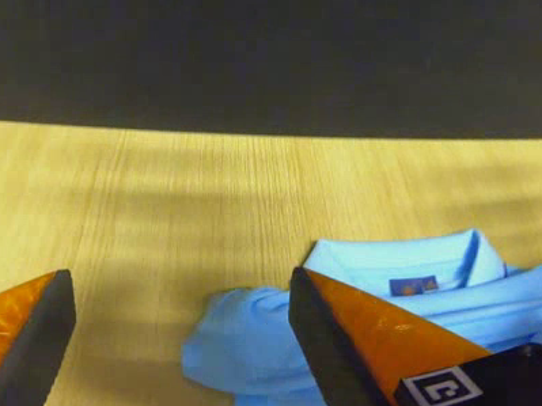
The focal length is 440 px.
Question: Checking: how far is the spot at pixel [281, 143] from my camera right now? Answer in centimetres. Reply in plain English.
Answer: Approximately 40.4 centimetres.

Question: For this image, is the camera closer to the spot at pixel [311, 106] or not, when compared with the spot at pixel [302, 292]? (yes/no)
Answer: no

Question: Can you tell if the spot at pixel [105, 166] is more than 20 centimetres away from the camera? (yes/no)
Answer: yes

